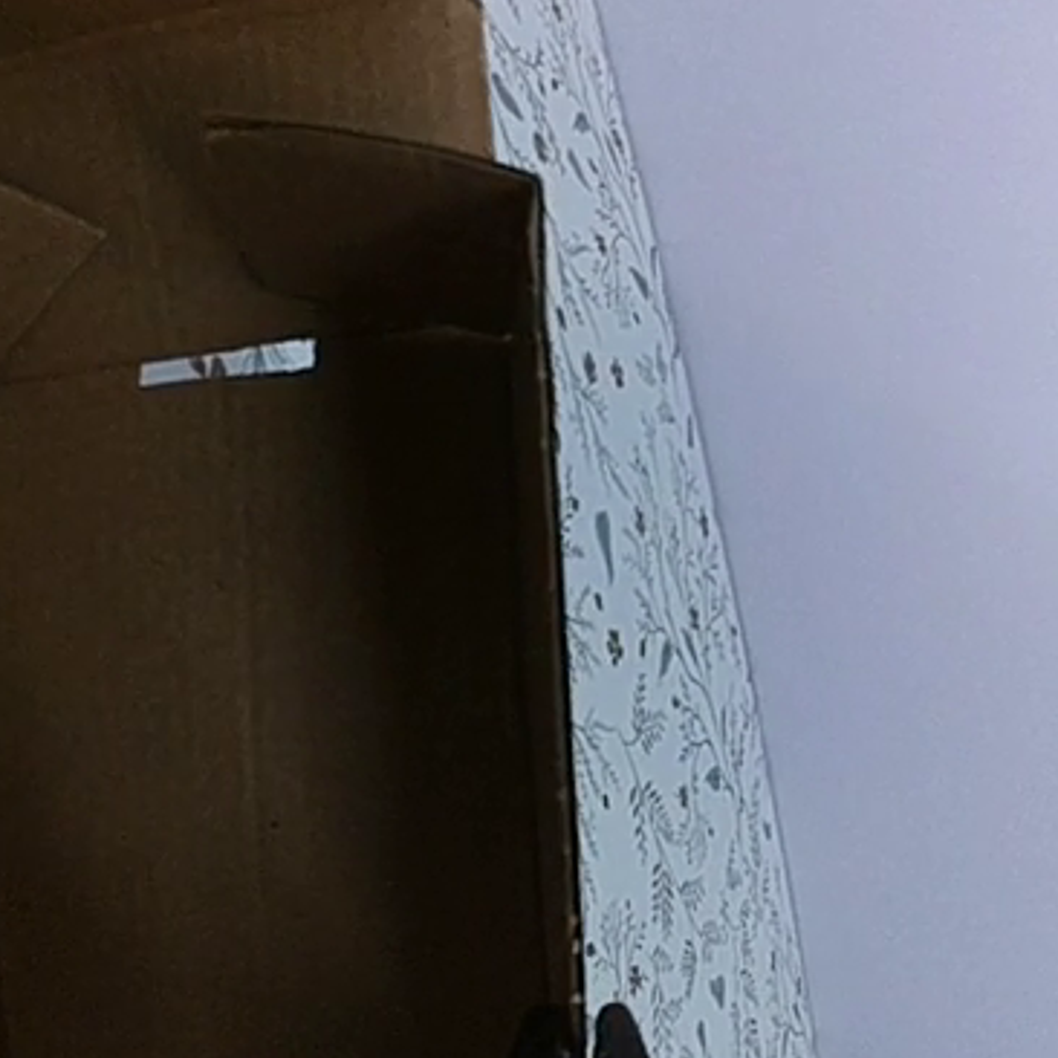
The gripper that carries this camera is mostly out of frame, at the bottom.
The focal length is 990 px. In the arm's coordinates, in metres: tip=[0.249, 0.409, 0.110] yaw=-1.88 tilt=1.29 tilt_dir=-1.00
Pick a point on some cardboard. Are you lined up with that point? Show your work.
Cardboard: pixel (108, 784)
Where the gripper would land if it went straight down: (97, 990)
Gap right in the picture: about -0.003 m
Gap up in the picture: about 0.030 m
Picture right, in the arm's axes = (cos(yaw), sin(yaw)) = (cos(-1.88), sin(-1.88)) = (-0.304, -0.953)
Picture up, in the arm's axes = (-sin(yaw), cos(yaw)) = (0.953, -0.304)
Move = gap right * picture right + gap up * picture up = -0.003 * (-0.304, -0.953) + 0.030 * (0.953, -0.304) = (0.030, -0.006) m
New position = tip + move = (0.249, 0.409) + (0.030, -0.006) = (0.279, 0.403) m
Distance to move = sqrt(0.030^2 + (-0.006)^2) = 0.031 m
Lined up (within 0.02 m)? 0.031 >= 0.02, so no
